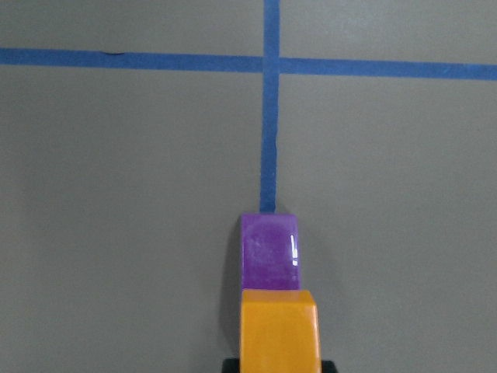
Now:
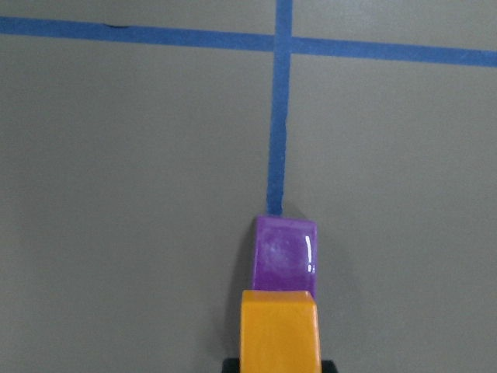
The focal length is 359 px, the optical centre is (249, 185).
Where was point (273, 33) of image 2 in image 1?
[262, 54]
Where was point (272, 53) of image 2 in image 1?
[261, 74]
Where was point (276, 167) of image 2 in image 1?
[267, 183]
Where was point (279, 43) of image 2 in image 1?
[267, 64]
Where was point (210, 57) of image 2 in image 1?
[202, 80]
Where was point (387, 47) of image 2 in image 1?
[372, 63]
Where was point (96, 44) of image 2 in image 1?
[94, 71]
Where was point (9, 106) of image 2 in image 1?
[15, 133]
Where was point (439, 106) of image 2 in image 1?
[423, 119]
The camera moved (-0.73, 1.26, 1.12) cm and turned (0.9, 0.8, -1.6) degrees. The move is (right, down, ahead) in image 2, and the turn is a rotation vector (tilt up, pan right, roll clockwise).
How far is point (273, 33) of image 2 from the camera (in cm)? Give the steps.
Match in image 1: (262, 54)
Lens distortion: small
Without the rotation = (262, 54) rotated by (-0.9, -0.8, 1.6) degrees = (260, 61)
Disparity in y = 61 − 33 = 28 px
Pixels from centre = 61 − 185 = -124 px
Depth = (focal length × move down − pixels from centre × move ahead) ÷ disparity = (359 × 1.26 − (-124) × 1.12) ÷ 28 = (452.34 − (-138.88)) ÷ 28 = 591.22 ÷ 28 = 21.1 cm
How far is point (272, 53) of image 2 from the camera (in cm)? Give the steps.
Match in image 1: (261, 74)
Lens distortion: small
Without the rotation = (261, 74) rotated by (-0.9, -0.8, 1.6) degrees = (259, 80)
Disparity in y = 80 − 53 = 27 px
Pixels from centre = 80 − 185 = -105 px
Depth = (focal length × move down − pixels from centre × move ahead) ÷ disparity = (359 × 1.26 − (-105) × 1.12) ÷ 27 = (452.34 − (-117.6)) ÷ 27 = 569.94 ÷ 27 = 21.1 cm
